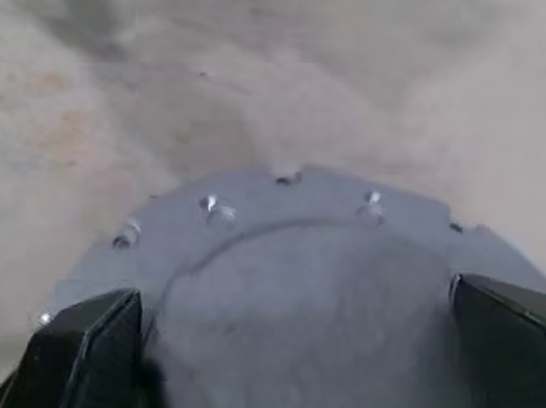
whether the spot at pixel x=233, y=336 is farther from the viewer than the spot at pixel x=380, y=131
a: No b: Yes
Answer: a
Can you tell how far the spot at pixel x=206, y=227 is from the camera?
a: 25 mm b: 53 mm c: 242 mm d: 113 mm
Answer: d
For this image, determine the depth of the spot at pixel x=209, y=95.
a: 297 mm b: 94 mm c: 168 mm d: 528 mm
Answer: c
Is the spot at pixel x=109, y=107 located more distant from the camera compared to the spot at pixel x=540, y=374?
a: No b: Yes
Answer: b
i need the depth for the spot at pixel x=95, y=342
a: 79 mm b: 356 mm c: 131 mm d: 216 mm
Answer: a
